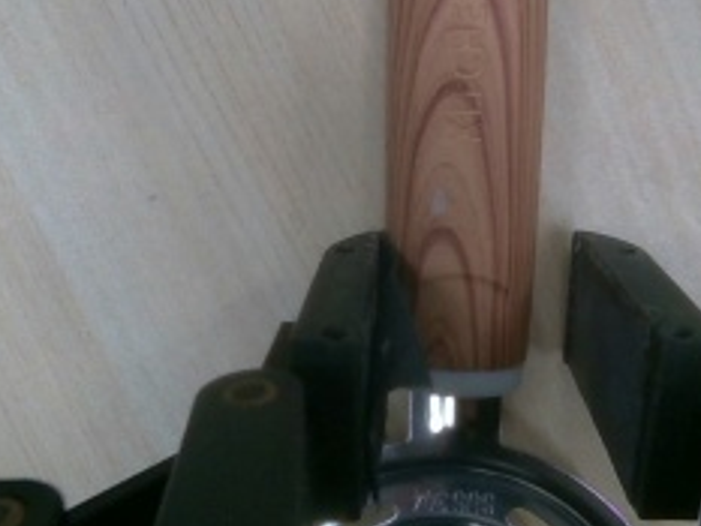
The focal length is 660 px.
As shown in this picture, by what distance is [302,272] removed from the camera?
0.381 ft

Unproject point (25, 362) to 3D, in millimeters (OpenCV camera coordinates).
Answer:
(-58, 18, 125)

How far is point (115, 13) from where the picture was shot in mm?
112

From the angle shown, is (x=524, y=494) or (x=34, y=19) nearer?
(x=524, y=494)

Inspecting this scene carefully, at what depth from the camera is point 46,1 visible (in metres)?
0.114

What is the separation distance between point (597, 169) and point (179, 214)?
0.237 ft

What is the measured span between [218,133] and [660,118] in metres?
0.075

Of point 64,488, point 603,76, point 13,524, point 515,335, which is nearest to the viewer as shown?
point 13,524

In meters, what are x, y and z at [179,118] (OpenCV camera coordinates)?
(-0.029, -0.025, 0.114)

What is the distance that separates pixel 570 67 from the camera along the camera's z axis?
10.5 centimetres

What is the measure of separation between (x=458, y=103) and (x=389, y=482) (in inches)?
2.06

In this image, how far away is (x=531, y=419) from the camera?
0.115 m

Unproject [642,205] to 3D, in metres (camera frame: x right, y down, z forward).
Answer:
(0.050, -0.010, 0.107)

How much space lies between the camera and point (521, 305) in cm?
8.4

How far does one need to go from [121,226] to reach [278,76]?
38 millimetres

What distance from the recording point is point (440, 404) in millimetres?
89

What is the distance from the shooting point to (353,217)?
0.372 ft

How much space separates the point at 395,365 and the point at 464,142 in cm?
3.0

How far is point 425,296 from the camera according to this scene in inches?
3.30

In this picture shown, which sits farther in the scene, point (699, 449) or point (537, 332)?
point (537, 332)

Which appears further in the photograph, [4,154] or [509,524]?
[4,154]

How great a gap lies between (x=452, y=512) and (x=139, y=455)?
0.063 meters

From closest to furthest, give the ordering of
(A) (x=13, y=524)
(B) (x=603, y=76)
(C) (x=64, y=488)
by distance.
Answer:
(A) (x=13, y=524), (B) (x=603, y=76), (C) (x=64, y=488)
